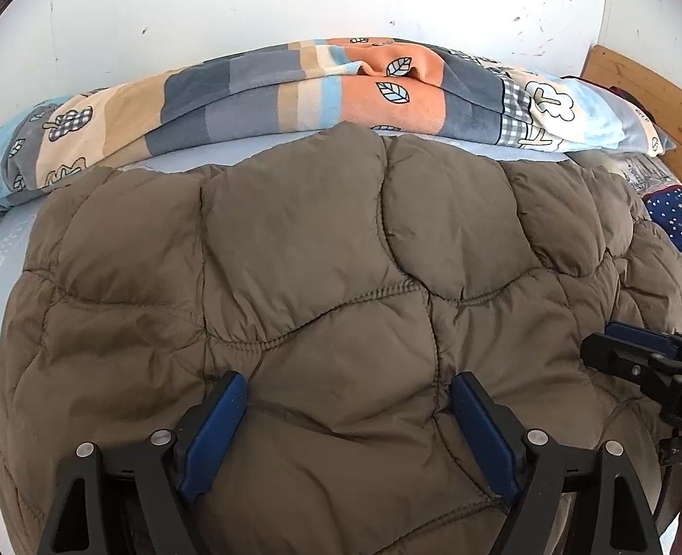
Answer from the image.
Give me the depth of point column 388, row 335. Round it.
That's 11 centimeters.
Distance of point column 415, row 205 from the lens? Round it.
Depth: 12 centimeters.
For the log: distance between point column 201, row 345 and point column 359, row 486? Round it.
Estimated: 8 centimeters.
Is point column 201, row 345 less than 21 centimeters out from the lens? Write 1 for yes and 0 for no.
1
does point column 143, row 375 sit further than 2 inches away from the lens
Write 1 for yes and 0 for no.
1
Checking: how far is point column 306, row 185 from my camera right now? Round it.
Depth: 12 centimeters.
